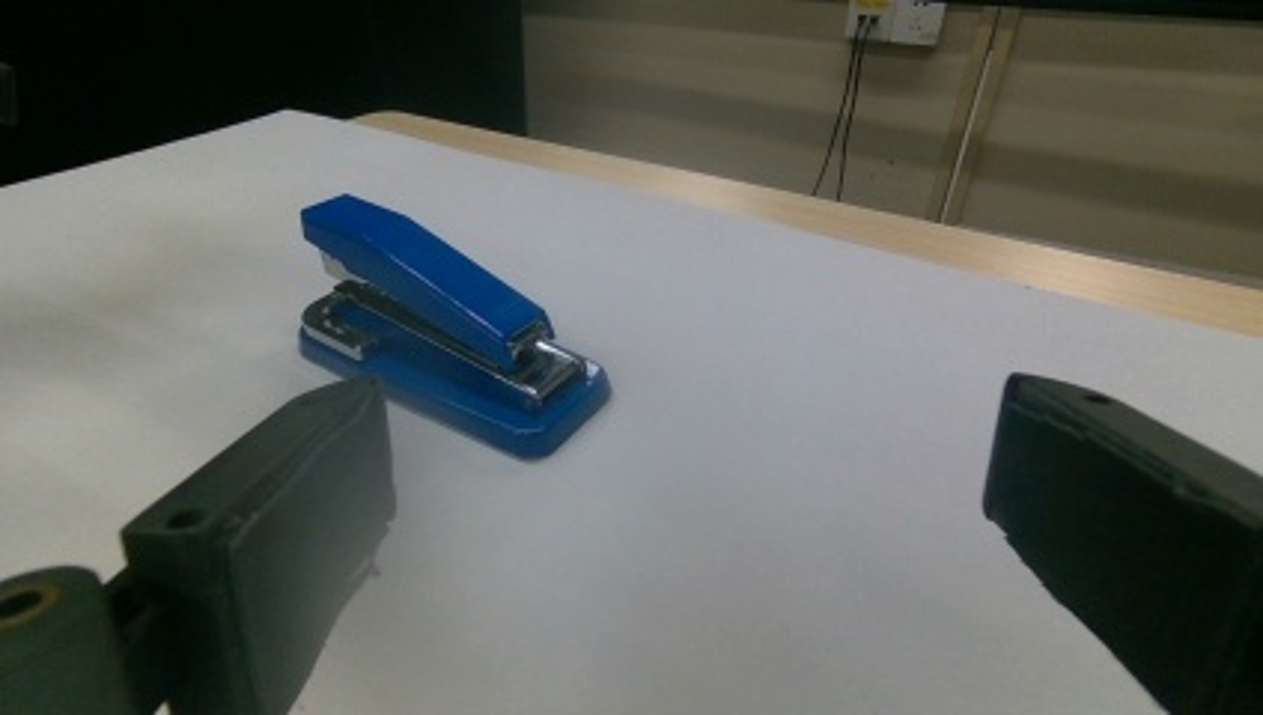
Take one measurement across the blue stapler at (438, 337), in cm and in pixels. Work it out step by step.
Actual span ~ 5.7 cm
Opposite edges: (408, 402), (475, 262)
Span in the image = sqrt((475 - 408)**2 + (402 - 262)**2) = 155 px
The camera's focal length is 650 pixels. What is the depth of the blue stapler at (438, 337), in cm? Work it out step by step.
Distance from the camera = focal length * actual span / span in the image = 650 * 5.7 / 155 = 23.9 cm
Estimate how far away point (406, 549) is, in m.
0.191
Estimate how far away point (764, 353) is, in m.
0.269
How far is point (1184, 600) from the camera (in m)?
0.065
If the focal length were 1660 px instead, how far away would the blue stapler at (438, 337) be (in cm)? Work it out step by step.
Distance from the camera = focal length * actual span / span in the image = 1660 * 5.7 / 155 = 61.0 cm
